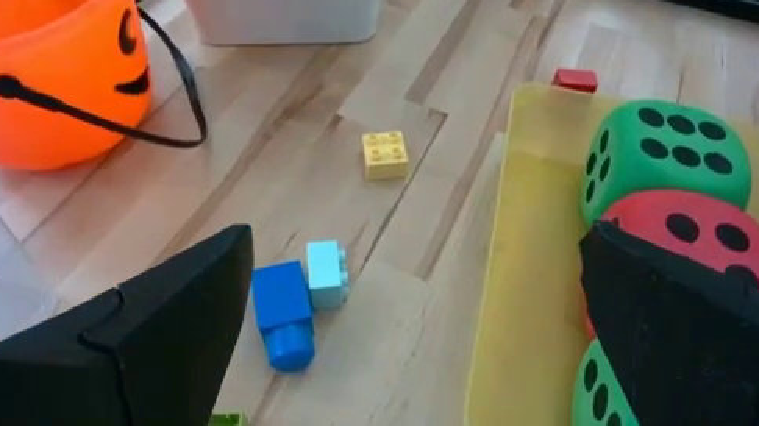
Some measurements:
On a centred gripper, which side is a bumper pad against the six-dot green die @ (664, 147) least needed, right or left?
left
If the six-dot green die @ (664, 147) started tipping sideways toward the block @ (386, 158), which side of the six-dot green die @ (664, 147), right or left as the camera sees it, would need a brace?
left
